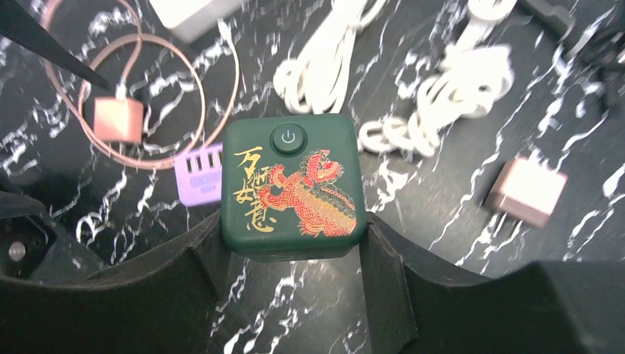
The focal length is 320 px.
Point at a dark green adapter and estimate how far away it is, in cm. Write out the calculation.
Location: (293, 219)
Edge pixels: (221, 193), (361, 183)
Size in the image = √((361 - 221)² + (193 - 183)²) = 140 px
Actual size ≈ 5.5 cm
Depth = focal length · actual size / size in the image = 320 · 5.5 / 140 = 12.6 cm
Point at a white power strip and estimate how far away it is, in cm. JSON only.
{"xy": [189, 16], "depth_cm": 30.2}
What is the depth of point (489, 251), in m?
0.271
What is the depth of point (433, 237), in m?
0.279
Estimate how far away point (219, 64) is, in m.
0.325
